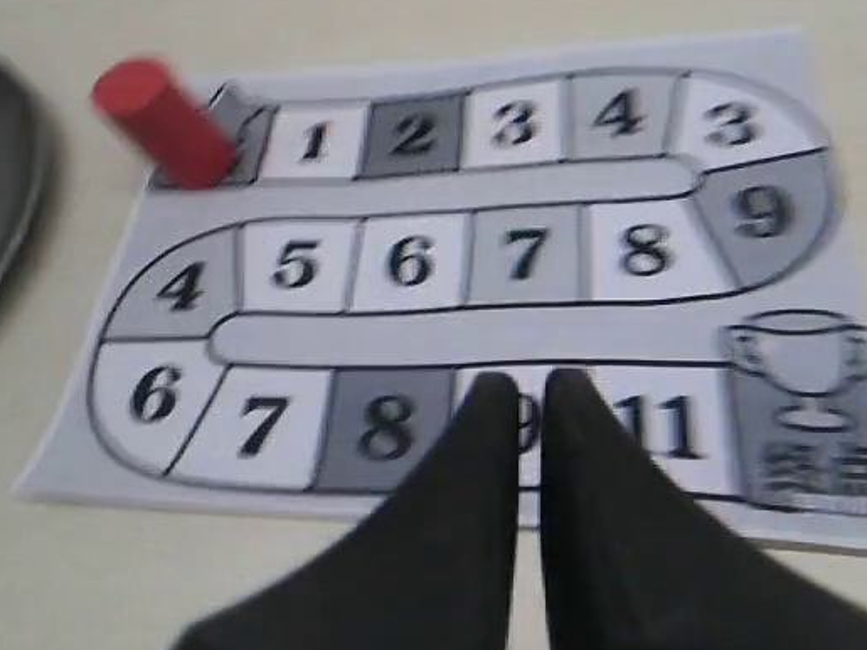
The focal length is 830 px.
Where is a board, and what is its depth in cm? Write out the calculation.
Pixel: (618, 211)
Endpoints: (121, 247), (862, 291)
Size in the image = √((862 - 121)² + (291 - 247)²) = 742 px
Real size ≈ 29.8 cm
Depth = focal length × real size / size in the image = 830 × 29.8 / 742 = 33.3 cm
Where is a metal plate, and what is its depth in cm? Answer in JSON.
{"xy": [5, 137], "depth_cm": 41.1}
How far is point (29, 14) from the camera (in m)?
0.48
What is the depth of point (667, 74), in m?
0.36
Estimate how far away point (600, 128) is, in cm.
35.0
